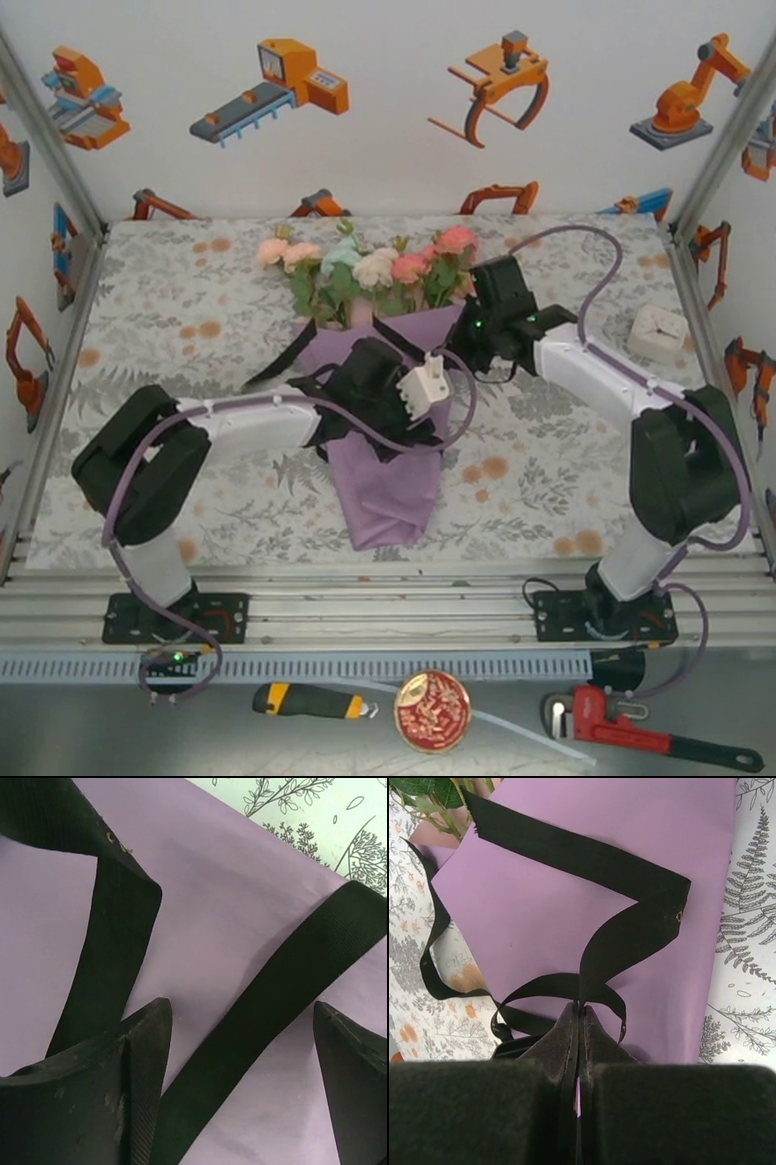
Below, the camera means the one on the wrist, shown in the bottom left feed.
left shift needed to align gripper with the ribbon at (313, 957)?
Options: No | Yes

No

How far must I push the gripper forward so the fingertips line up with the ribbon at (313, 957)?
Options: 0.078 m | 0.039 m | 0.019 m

0.019 m

